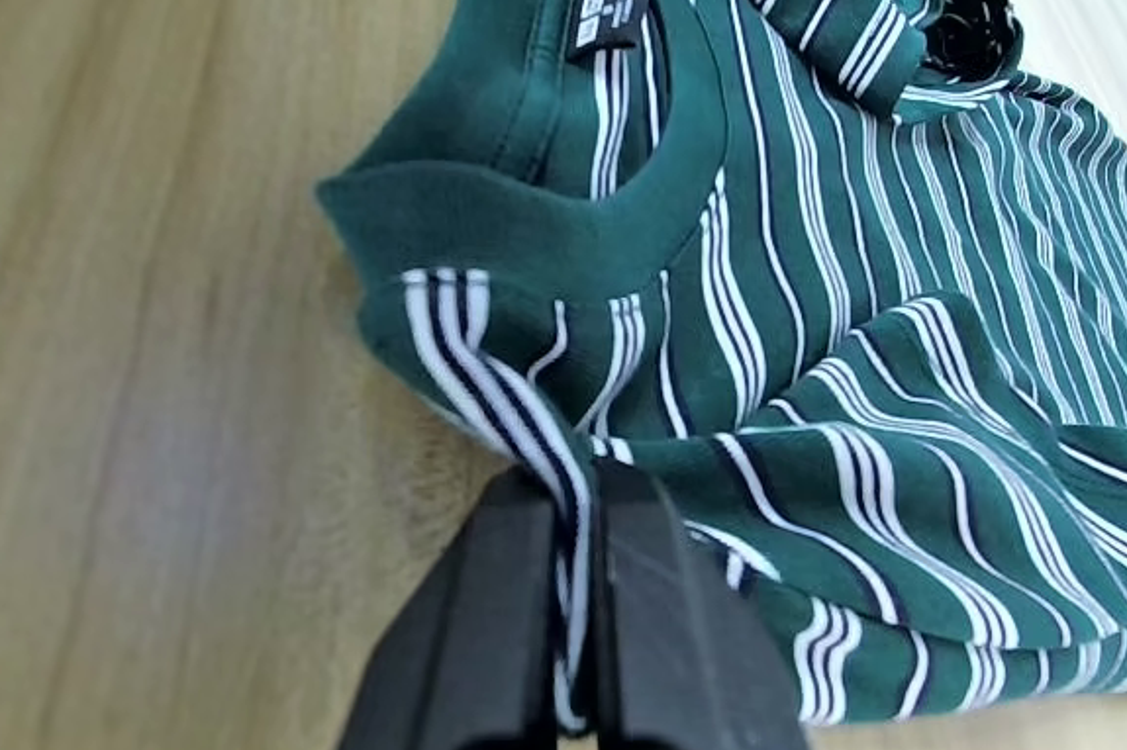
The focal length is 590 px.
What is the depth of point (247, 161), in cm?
11.3
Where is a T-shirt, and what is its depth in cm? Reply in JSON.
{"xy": [788, 257], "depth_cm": 15.7}
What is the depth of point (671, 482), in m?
0.117
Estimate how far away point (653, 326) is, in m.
0.128
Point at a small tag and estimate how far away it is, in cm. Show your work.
Location: (610, 14)
Edge pixels: (579, 11), (640, 27)
Size in the image = √((640 − 579)² + (27 − 11)²) = 63 px
Real size ≈ 1.7 cm
Depth = focal length × real size ÷ size in the image = 590 × 1.7 ÷ 63 = 15.9 cm
